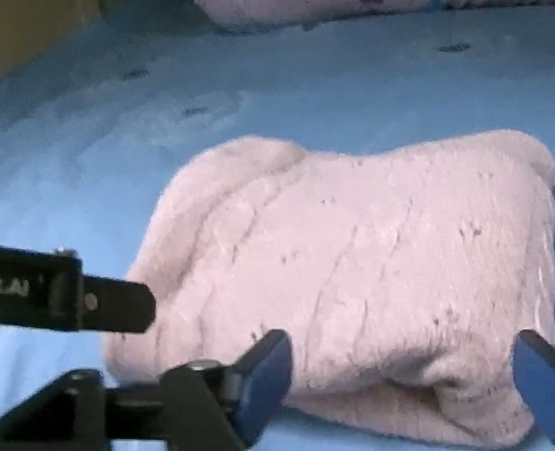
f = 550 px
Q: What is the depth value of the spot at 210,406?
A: approximately 0.085 m
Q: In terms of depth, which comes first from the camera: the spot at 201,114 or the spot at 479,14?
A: the spot at 201,114
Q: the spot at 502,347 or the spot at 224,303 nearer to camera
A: the spot at 502,347
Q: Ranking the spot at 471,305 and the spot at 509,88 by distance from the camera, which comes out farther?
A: the spot at 509,88
